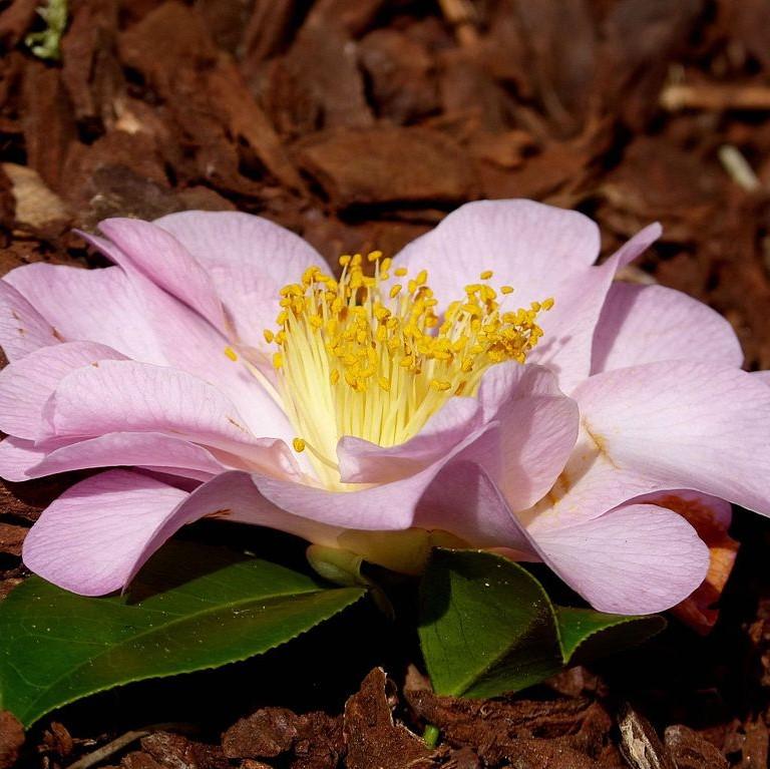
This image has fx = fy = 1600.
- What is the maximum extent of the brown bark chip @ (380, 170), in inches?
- Best guess, 1.2 in.
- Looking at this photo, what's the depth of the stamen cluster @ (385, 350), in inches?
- I'd estimate 8.4 in.
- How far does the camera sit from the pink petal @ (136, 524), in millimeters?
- About 193 mm from the camera.
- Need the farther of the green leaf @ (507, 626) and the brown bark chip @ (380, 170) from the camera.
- The brown bark chip is the more distant one.
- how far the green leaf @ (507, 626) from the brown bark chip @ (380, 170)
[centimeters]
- About 11.6 cm apart.
